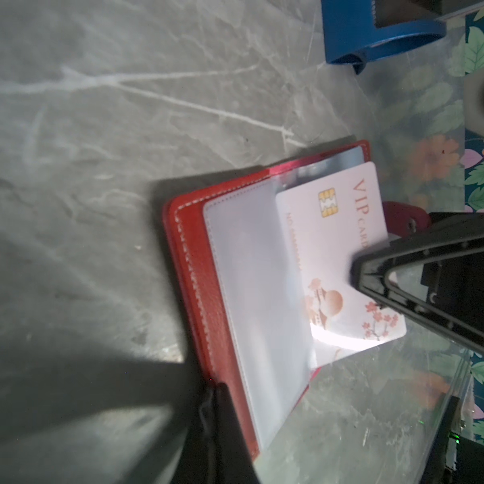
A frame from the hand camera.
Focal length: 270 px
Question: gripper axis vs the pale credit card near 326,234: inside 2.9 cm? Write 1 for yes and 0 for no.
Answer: 0

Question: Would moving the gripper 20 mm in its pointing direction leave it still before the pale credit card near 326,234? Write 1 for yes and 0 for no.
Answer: 1

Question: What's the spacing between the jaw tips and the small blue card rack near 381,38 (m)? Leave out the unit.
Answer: 0.175

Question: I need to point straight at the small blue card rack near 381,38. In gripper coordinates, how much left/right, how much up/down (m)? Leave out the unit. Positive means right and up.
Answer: (0.082, 0.113)

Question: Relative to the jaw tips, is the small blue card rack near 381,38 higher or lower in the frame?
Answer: higher

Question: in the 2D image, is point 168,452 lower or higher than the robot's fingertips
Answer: lower

